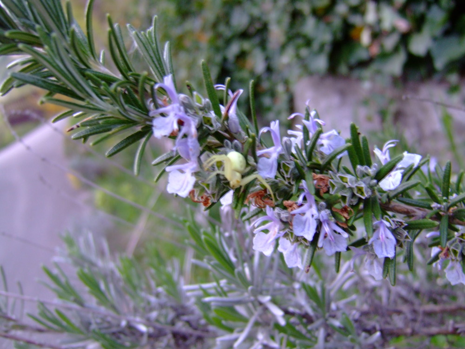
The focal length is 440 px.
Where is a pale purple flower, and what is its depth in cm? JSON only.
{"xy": [168, 110], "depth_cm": 11.3}
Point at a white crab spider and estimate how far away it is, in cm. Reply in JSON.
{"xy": [235, 171], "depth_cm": 11.1}
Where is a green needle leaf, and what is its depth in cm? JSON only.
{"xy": [211, 90], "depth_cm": 12.5}
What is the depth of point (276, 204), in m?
0.126
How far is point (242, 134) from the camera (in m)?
0.127
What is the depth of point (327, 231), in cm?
11.8
